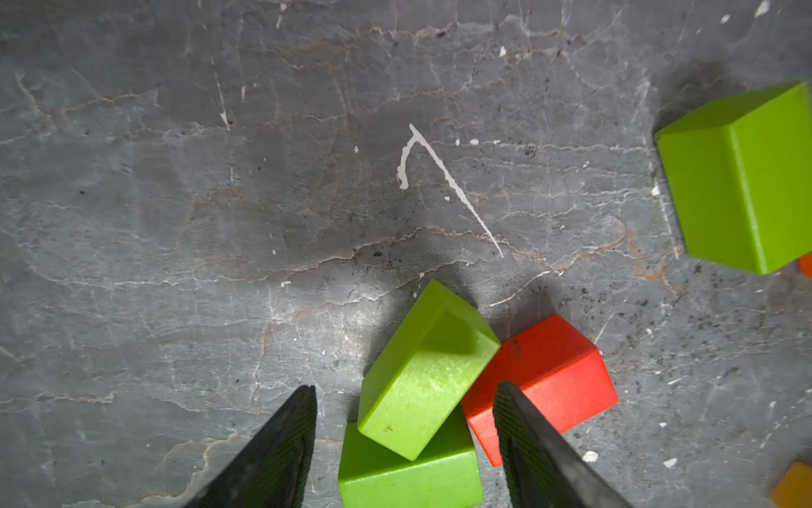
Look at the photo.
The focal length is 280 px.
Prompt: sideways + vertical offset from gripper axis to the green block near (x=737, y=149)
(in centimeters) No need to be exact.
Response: Right: 12 centimeters, up: 7 centimeters.

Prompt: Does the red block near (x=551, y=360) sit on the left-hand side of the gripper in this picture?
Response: Nope.

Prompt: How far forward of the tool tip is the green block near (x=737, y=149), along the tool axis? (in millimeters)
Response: 41 millimeters.

